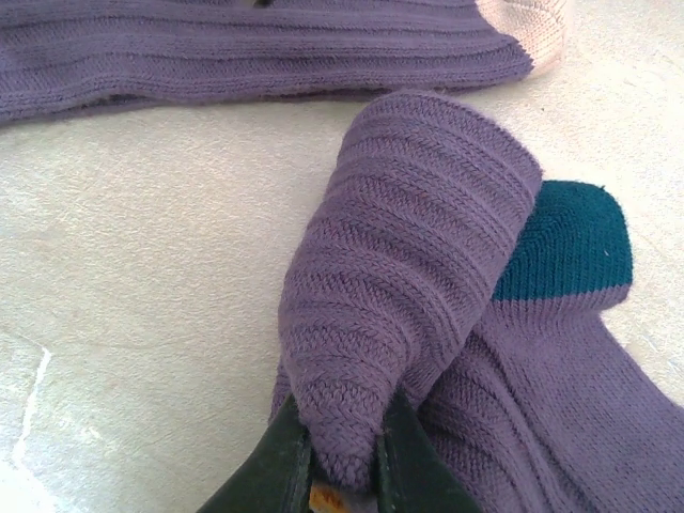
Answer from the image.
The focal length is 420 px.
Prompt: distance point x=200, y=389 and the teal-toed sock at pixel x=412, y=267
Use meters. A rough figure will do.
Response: 0.06

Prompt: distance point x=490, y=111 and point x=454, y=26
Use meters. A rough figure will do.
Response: 0.03

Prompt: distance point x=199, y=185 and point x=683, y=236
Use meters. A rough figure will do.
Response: 0.16

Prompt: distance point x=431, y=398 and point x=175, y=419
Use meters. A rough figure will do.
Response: 0.06

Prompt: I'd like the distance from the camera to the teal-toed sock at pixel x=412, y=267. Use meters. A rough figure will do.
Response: 0.08

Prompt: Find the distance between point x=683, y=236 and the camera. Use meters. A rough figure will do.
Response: 0.15

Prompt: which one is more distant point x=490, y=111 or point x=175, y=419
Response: point x=490, y=111

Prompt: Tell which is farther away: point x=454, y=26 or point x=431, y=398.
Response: point x=454, y=26

